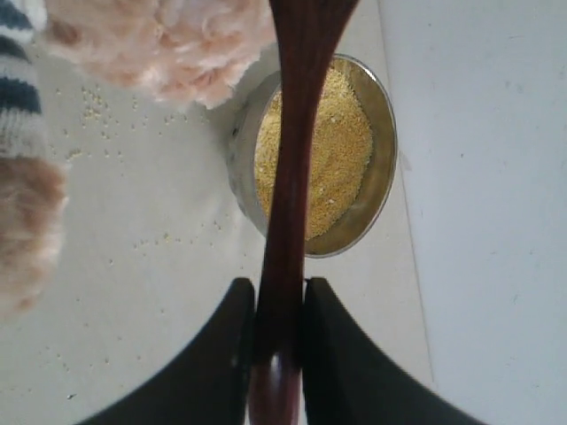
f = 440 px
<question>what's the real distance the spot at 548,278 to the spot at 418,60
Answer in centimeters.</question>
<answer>22.0 cm</answer>
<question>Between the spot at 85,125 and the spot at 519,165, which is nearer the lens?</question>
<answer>the spot at 85,125</answer>
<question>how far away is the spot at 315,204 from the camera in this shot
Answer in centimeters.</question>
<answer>32.8 cm</answer>
